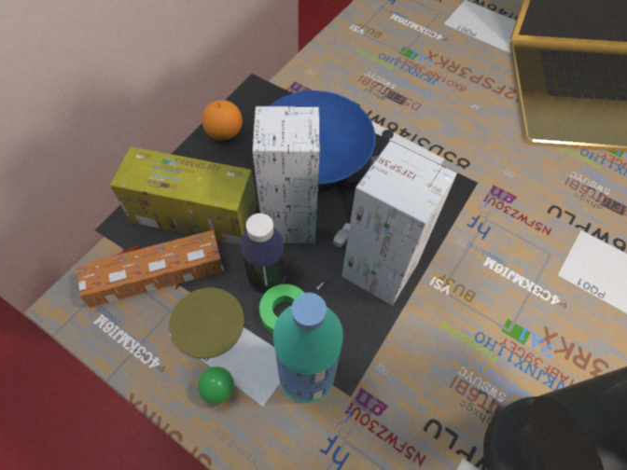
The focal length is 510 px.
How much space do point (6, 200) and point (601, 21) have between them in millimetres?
1127

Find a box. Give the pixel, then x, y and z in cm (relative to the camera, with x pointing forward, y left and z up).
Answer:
(148, 269), at (65.4, 21.1, -4.3)

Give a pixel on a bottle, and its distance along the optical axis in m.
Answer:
[263, 254], 0.593 m

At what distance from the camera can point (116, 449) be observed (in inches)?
48.86

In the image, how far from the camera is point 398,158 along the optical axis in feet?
1.754

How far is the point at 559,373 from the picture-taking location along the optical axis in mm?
636

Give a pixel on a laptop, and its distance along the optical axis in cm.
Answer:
[620, 75], 88.2 cm

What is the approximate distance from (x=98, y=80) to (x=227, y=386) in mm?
724

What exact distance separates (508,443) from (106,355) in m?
0.479

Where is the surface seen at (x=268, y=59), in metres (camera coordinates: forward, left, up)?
(1.509, 0.134, 0.517)

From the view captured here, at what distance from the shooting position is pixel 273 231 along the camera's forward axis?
0.594 m

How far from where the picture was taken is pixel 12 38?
0.822 m

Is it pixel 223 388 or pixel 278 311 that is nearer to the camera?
pixel 223 388

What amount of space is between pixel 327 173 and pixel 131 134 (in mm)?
614

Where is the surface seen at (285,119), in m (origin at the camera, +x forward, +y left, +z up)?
(0.566, 0.032, 0.127)

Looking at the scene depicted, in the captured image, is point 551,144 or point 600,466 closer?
point 600,466

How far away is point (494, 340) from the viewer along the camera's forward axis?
65.5 centimetres

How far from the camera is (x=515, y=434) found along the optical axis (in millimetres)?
566

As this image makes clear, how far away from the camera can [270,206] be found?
25.09 inches
